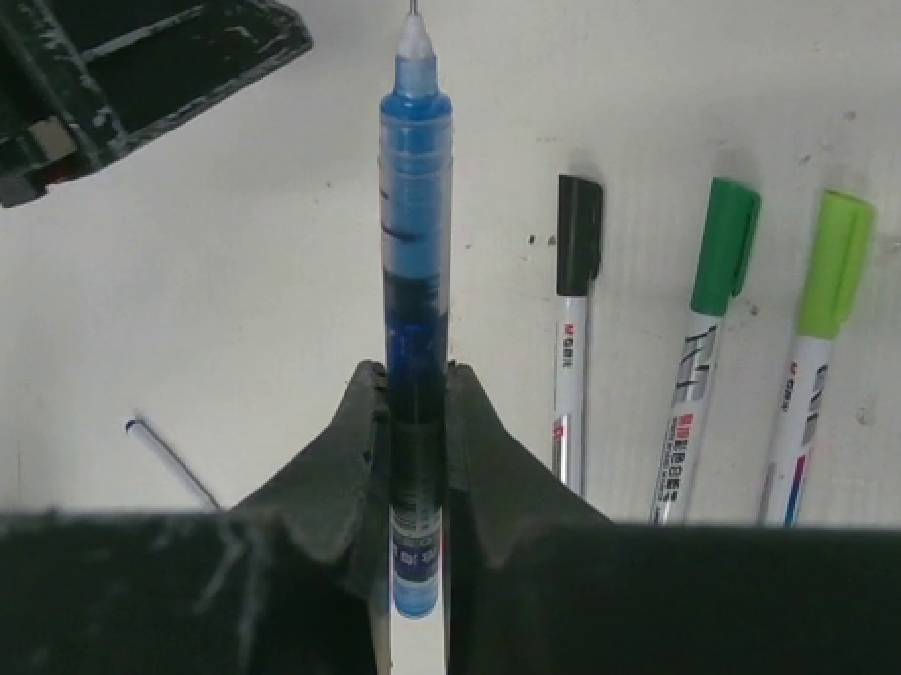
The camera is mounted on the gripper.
Shove the green-capped pen @ 843,238 away from the blue pen @ 415,140: does it go left or right in this picture? Format: JSON
Answer: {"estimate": "right"}
Sweeping across the picture rightward, which of the green-capped pen @ 843,238 or the blue pen @ 415,140 gets touched first? Format: JSON
Answer: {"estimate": "the blue pen"}
Suppose both were swapped for identical balls at the same spots. Which ball would appear tinier, the green-capped pen @ 843,238 or the blue pen @ 415,140? Format: JSON
Answer: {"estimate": "the green-capped pen"}
